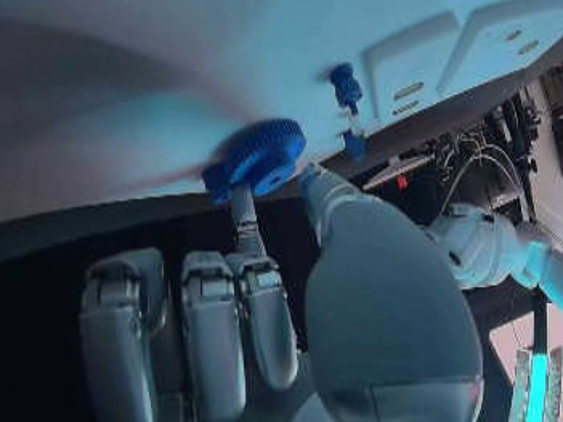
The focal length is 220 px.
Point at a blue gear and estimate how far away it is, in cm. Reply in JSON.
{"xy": [263, 158], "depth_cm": 13.5}
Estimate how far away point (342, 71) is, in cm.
9.8
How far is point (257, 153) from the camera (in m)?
0.13
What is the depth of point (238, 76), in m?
0.08
